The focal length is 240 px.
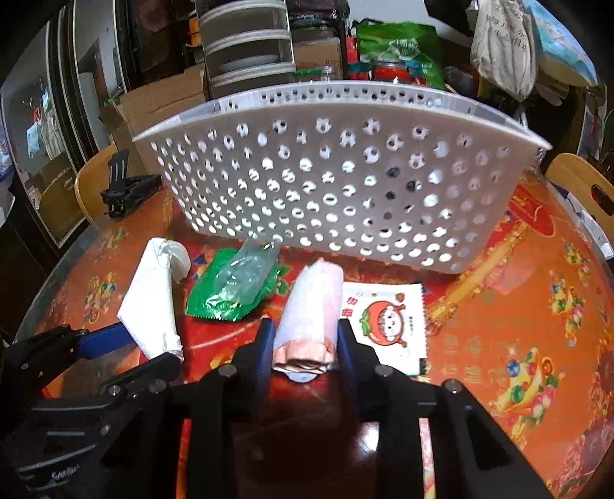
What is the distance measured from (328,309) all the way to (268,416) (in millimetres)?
73

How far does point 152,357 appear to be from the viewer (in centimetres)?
11.6

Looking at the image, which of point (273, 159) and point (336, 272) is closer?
point (273, 159)

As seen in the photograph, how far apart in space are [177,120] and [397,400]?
0.273m

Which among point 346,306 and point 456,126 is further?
point 346,306

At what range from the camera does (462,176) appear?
0.094 meters

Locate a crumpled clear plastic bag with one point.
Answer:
[246,272]

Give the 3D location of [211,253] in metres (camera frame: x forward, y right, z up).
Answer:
(0.214, -0.089, 0.010)

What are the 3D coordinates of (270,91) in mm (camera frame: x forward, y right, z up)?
(256, -46, 234)

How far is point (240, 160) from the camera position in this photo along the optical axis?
129 millimetres

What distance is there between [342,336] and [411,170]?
88mm

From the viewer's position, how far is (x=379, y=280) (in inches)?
6.80

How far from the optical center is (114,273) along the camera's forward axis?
0.214 meters

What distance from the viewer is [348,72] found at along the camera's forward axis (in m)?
0.734

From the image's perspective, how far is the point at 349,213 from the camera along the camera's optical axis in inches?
5.42

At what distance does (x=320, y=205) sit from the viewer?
141mm

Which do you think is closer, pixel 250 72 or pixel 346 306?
pixel 346 306

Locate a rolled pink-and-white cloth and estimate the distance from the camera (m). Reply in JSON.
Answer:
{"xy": [313, 311], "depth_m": 0.121}

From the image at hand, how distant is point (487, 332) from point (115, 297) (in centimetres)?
33.8
